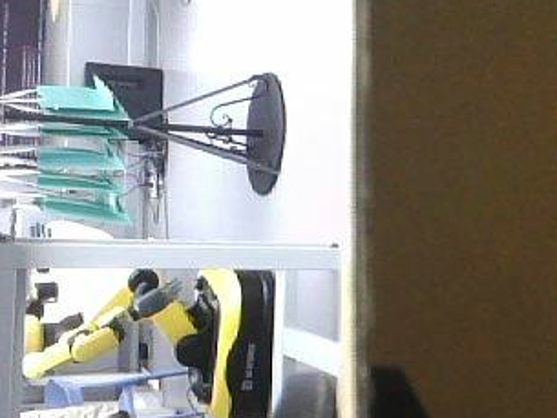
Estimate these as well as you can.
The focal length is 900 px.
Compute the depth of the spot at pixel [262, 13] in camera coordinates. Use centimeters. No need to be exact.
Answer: 384 centimeters
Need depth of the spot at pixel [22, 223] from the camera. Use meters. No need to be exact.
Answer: 3.91 meters
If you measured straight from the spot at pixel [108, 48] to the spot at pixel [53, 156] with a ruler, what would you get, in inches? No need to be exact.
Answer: 65 inches
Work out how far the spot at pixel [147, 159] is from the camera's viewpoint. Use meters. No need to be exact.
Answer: 5.03 meters
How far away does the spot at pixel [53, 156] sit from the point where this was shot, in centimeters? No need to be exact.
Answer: 379 centimeters
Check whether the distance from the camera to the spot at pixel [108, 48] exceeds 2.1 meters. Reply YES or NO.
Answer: YES
